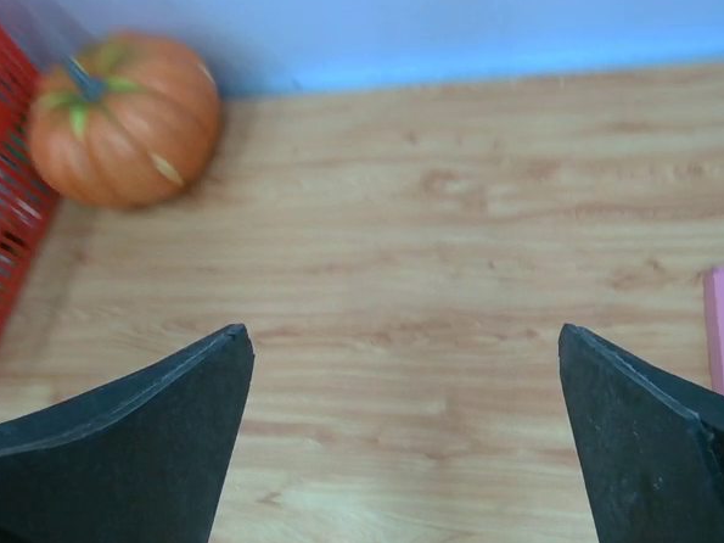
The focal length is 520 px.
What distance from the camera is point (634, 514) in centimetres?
9.5

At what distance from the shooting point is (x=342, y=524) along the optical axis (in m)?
0.470

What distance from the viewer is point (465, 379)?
1.628 ft

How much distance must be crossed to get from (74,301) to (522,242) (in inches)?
20.94

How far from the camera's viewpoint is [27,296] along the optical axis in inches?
26.71

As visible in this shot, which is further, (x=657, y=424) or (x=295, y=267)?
(x=295, y=267)

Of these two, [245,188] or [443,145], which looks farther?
[245,188]

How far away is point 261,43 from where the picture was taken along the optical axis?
68.5 centimetres

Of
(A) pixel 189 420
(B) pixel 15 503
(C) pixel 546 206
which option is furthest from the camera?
(C) pixel 546 206

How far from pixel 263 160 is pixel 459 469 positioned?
1.448ft

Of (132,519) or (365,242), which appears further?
(365,242)

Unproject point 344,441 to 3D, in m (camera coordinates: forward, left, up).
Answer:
(0.501, 0.015, -0.162)

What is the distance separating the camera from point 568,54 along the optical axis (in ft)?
2.034

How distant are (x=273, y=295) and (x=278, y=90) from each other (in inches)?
12.49

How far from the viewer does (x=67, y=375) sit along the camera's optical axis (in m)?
0.613

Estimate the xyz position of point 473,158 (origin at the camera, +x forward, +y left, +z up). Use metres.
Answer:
(0.601, -0.131, 0.131)

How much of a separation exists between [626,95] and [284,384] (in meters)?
0.505

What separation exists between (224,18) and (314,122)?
0.532ft

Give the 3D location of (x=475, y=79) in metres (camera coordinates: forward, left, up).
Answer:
(0.652, -0.144, 0.243)

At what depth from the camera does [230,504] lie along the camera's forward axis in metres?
0.503

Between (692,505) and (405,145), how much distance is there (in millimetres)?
590

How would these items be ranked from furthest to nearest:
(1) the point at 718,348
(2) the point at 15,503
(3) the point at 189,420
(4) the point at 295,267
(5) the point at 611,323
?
(4) the point at 295,267 → (5) the point at 611,323 → (1) the point at 718,348 → (3) the point at 189,420 → (2) the point at 15,503

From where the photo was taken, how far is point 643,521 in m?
0.091
